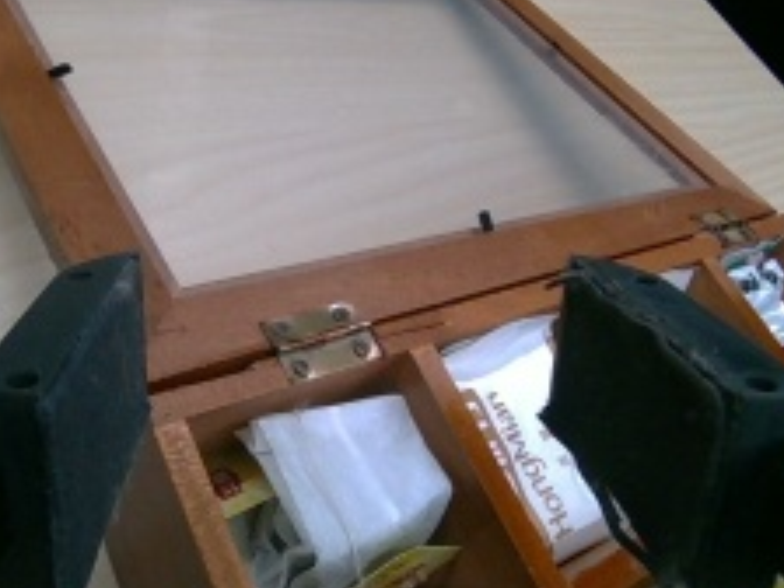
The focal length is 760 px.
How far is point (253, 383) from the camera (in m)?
0.147
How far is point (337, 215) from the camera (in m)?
0.238
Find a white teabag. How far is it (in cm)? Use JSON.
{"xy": [358, 481], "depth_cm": 15.0}
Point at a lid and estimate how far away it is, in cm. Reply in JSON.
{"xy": [169, 61], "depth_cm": 24.9}
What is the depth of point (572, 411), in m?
0.096
